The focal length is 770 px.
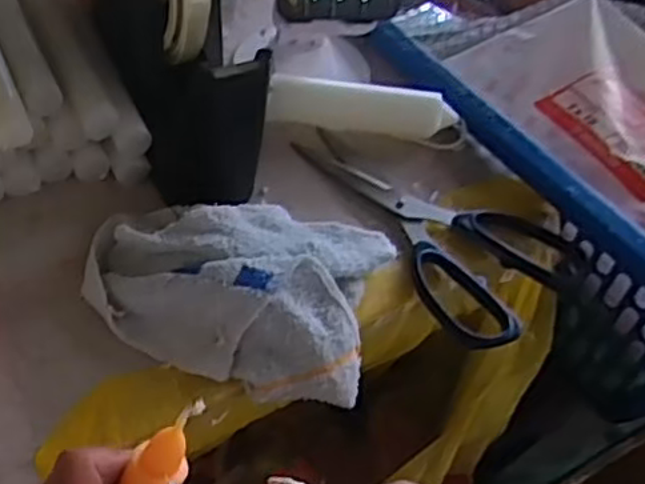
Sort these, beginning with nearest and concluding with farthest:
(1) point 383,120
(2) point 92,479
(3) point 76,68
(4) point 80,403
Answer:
(2) point 92,479
(4) point 80,403
(3) point 76,68
(1) point 383,120

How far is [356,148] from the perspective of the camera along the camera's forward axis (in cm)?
54.2

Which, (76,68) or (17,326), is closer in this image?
(17,326)

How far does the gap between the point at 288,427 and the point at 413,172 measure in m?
0.222

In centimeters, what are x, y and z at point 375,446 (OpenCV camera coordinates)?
(3.5, 15.0, 57.9)

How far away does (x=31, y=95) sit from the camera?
43.8 cm

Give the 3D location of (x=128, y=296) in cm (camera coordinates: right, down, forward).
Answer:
(-10.4, 2.9, 40.1)

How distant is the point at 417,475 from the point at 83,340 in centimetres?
23.3

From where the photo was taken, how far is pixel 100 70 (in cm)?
46.9

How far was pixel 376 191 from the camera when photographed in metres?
0.516

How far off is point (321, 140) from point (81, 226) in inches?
6.87

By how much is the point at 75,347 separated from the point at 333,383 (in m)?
0.138

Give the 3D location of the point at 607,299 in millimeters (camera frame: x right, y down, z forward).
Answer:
(170, 40, 554)

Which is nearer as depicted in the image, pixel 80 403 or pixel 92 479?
pixel 92 479

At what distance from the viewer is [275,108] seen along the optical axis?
1.749ft

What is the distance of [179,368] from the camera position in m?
0.397

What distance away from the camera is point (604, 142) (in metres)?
0.624

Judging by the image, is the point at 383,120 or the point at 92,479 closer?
the point at 92,479

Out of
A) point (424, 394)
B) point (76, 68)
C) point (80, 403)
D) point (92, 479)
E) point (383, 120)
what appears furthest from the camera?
point (424, 394)

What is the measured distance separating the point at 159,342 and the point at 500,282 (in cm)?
22.5

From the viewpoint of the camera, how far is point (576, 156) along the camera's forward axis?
2.019ft

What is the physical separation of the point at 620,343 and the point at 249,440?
258mm

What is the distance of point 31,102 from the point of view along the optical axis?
43.6 cm
